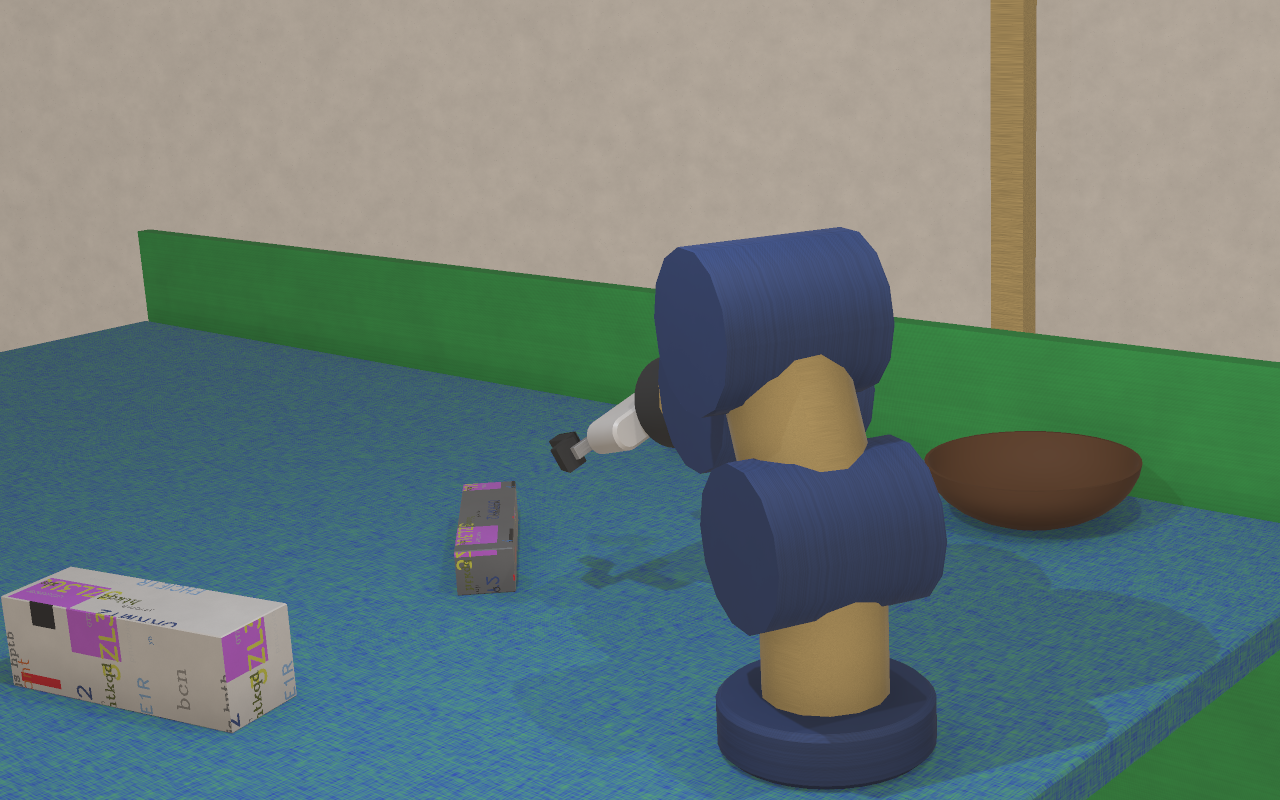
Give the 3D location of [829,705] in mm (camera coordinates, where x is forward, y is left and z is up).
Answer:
(1050, -112, -180)

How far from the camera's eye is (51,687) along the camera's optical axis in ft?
4.044

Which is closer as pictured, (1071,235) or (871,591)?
(871,591)

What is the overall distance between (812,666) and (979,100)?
285.5cm

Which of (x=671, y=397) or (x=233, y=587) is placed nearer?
(x=671, y=397)

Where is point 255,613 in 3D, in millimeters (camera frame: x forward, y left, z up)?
(1176, 254, -141)

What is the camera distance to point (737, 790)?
1.042 meters

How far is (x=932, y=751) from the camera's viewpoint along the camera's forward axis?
106.9 centimetres

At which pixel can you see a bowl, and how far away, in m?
(1033,471), 1.557 m

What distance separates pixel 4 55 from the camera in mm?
4200

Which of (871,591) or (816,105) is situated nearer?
(871,591)

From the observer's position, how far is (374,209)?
4.089 meters

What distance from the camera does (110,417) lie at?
6.534ft

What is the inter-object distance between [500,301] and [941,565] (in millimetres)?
1067

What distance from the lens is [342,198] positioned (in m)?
4.100

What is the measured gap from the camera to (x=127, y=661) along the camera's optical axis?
1188mm

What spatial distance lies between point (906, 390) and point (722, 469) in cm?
66.9

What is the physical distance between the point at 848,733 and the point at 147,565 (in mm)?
707
